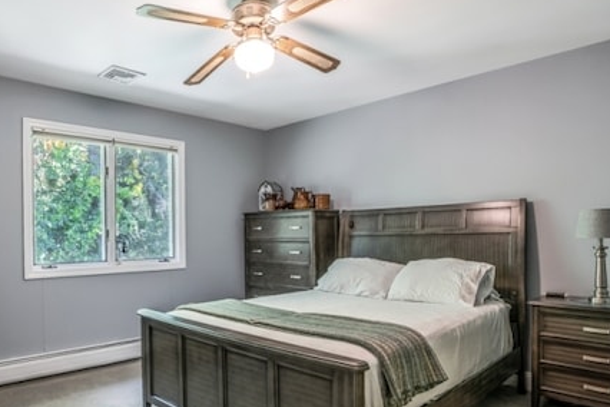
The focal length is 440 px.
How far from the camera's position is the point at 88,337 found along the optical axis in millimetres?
3850

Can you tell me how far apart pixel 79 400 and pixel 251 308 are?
1530mm

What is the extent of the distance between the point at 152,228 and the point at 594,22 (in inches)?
157

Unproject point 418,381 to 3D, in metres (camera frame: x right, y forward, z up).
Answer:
(0.54, 2.12, -0.86)

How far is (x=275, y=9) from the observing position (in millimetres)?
2289

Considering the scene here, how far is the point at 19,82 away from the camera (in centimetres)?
361

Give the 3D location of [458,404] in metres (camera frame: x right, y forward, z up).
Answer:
(0.88, 2.57, -1.17)

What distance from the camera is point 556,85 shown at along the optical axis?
3645 mm

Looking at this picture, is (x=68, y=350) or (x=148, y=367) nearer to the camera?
(x=148, y=367)

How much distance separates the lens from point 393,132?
451 centimetres

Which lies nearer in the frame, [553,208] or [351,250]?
[553,208]

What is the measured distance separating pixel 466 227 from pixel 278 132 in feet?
8.63

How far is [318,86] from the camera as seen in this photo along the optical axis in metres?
4.11

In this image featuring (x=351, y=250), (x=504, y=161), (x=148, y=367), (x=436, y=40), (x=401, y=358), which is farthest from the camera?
(x=351, y=250)

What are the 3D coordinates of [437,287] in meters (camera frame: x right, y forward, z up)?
(0.97, 3.36, -0.63)

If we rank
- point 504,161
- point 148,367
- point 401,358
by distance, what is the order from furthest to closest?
point 504,161, point 148,367, point 401,358

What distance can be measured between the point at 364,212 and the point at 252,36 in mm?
2437

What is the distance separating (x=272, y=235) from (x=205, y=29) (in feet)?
8.30

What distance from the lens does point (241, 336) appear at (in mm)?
2226

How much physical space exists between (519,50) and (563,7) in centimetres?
65

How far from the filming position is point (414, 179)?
14.3 ft

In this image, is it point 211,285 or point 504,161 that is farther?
point 211,285

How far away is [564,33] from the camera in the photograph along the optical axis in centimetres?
329
